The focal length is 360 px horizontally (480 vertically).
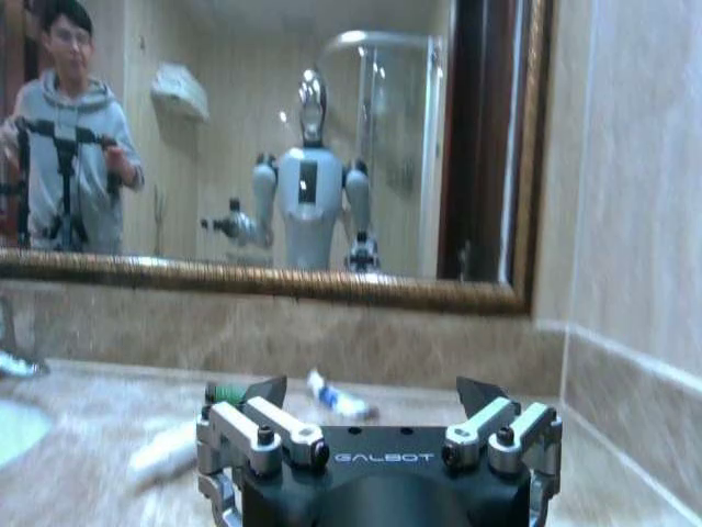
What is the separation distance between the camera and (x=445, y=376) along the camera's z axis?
0.739m

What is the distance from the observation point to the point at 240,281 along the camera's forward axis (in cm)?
72.6

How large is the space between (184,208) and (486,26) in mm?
2333

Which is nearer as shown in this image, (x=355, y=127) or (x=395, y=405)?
(x=395, y=405)

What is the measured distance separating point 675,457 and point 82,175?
1.696m

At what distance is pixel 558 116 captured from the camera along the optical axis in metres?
0.742

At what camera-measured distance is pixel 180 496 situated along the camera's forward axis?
425 mm

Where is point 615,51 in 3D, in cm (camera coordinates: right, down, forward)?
(48.5, -30.4, 65.4)

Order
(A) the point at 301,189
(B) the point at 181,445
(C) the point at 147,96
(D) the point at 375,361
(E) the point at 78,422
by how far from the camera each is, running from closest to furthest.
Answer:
(B) the point at 181,445, (E) the point at 78,422, (D) the point at 375,361, (A) the point at 301,189, (C) the point at 147,96

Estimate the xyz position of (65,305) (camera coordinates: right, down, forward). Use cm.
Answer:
(-60.6, 5.6, 74.4)

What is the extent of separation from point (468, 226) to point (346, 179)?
2.226 ft

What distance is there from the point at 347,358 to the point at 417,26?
98.55 inches

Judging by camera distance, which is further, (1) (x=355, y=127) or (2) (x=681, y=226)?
(1) (x=355, y=127)

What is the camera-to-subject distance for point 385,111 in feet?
8.481

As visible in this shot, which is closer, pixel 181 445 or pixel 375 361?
pixel 181 445

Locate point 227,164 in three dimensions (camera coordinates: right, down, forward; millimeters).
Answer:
(-1065, -673, 3005)

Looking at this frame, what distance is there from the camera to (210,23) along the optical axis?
2987 millimetres

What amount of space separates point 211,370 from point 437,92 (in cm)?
215.2

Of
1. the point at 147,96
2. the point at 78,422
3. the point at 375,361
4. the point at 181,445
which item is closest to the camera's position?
the point at 181,445

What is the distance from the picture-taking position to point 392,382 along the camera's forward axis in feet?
2.435

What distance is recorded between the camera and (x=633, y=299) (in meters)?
0.568

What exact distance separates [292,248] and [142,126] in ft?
4.823

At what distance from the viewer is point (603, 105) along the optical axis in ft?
2.212
